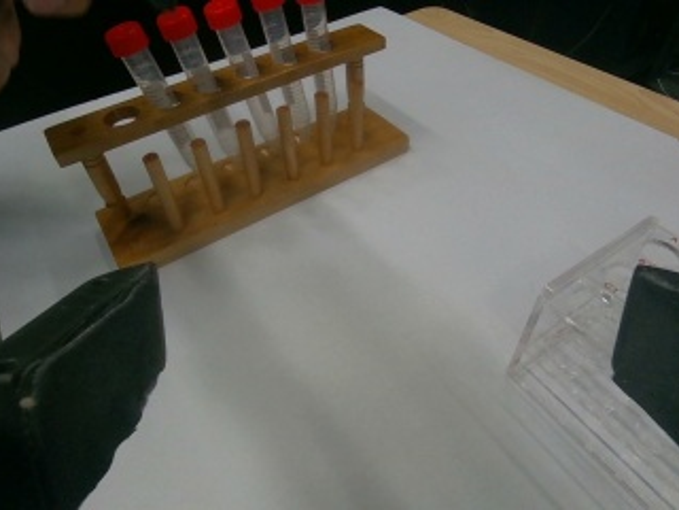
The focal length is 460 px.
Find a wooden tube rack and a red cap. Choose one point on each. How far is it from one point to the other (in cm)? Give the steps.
Wooden tube rack: at (158, 224), depth ≈ 32.0 cm
Red cap: at (128, 39), depth ≈ 25.7 cm
Gap in the image plane ≈ 10.0 cm
Depth gap = 32.0 - 25.7 = 6.3 cm
Straight-line distance = √(gap in the image plane² + depth gap²) = √(10.0² + 6.3²) = 11.8 cm
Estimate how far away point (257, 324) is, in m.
0.278
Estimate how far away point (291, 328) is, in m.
0.275
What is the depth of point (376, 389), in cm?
24.6
